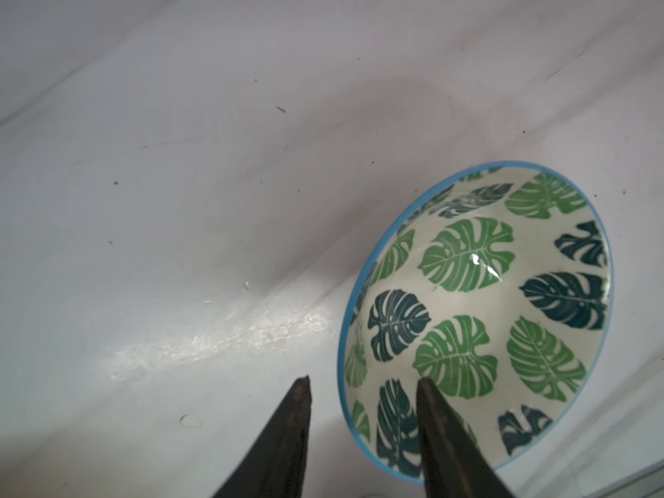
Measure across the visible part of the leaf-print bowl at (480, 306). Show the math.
Real span ≈ 12.2 cm
Edges: (386, 470), (562, 177)
Span in the image = √((562 - 386)² + (470 - 177)²) = 342 px
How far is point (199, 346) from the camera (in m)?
0.130
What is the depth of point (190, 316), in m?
0.126
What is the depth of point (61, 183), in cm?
10.3
